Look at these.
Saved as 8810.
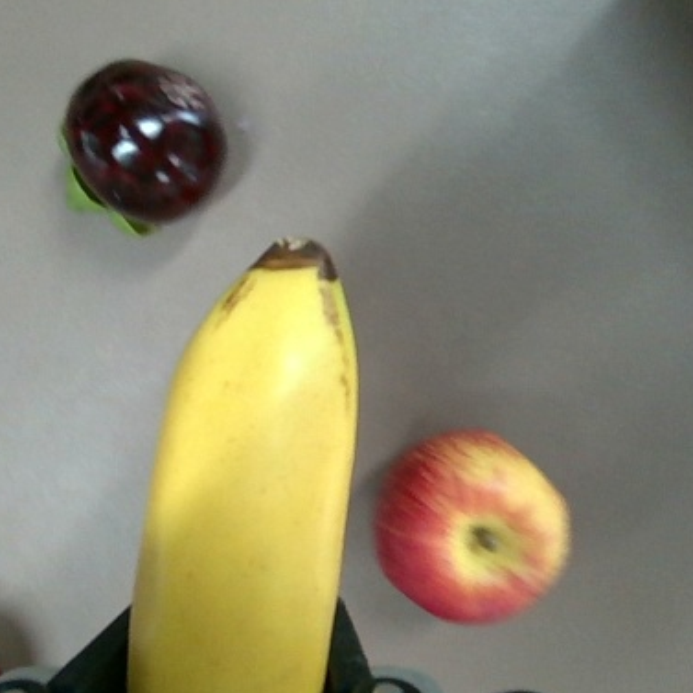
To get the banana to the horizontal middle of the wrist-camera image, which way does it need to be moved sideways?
right
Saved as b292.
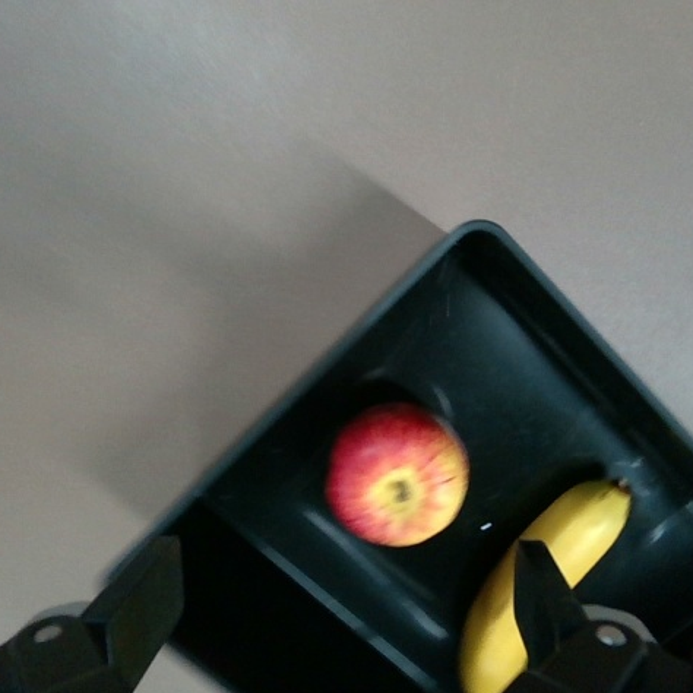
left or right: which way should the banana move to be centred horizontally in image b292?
left
